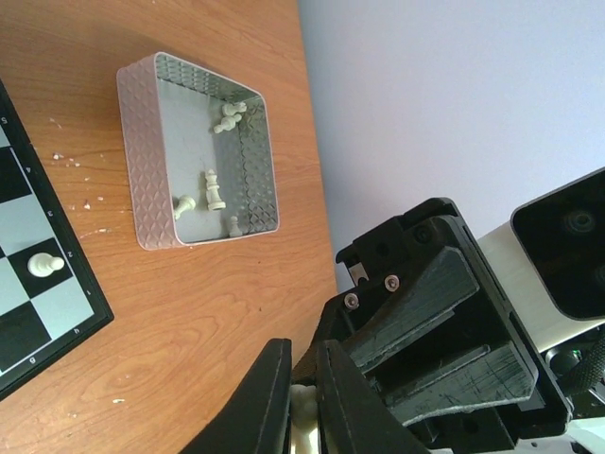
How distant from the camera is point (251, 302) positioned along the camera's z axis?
476 millimetres

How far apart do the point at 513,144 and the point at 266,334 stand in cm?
51.3

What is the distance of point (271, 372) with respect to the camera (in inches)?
2.81

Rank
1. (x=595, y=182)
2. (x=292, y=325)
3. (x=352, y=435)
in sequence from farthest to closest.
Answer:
(x=292, y=325), (x=595, y=182), (x=352, y=435)

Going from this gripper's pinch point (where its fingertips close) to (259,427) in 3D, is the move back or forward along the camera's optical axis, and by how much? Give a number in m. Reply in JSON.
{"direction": "back", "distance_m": 0.041}

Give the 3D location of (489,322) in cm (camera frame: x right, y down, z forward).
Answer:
(7.0, 3.5, 13.5)

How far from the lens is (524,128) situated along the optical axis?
612 millimetres

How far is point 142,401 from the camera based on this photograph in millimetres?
321

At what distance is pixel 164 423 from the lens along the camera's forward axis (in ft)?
1.111

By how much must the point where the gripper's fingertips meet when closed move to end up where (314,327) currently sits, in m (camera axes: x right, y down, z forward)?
(0.024, 0.133, 0.526)

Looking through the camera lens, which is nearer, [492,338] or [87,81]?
[492,338]

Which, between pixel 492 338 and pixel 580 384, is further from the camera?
pixel 580 384

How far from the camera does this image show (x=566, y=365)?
222 millimetres

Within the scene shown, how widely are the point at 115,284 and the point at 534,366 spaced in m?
0.300

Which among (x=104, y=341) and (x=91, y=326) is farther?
(x=104, y=341)

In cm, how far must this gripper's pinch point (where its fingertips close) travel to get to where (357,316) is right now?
6.5

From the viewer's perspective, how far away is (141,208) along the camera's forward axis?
32.7cm

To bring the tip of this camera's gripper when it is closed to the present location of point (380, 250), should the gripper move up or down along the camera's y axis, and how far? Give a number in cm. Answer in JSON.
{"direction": "up", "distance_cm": 2.4}

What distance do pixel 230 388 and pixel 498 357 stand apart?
0.362m

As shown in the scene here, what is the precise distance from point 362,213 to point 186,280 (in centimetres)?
45.1

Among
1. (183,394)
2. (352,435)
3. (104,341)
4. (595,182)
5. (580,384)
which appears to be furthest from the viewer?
(183,394)

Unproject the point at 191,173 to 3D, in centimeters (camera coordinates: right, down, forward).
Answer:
(-11.6, -5.9, 39.8)

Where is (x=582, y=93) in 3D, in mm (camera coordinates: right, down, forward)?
(442, -210, 570)

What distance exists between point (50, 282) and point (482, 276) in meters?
0.265

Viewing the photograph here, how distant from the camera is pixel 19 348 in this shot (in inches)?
9.07

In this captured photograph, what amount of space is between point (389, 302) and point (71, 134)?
28.6cm

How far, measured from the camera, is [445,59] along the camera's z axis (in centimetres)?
65.2
